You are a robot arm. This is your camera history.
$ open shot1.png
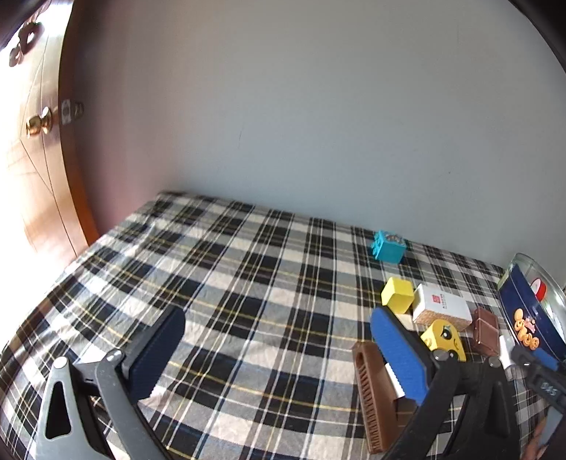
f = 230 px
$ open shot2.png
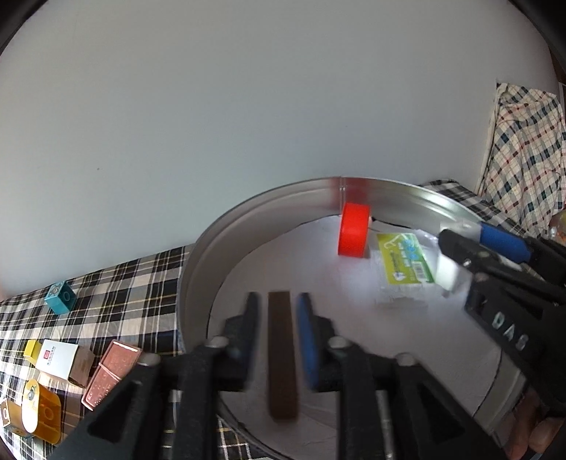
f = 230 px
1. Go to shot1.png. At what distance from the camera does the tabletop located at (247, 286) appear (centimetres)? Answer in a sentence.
It's 22 cm away.
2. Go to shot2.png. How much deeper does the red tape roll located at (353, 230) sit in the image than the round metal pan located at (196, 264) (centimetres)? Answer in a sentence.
It's 4 cm deeper.
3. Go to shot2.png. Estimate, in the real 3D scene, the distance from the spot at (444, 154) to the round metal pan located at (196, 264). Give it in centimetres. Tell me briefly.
Roughly 48 cm in a straight line.
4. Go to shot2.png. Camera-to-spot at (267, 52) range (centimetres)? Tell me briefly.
Depth: 20 cm.
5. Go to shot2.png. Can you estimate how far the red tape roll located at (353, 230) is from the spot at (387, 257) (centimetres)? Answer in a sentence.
I'd say 4 cm.
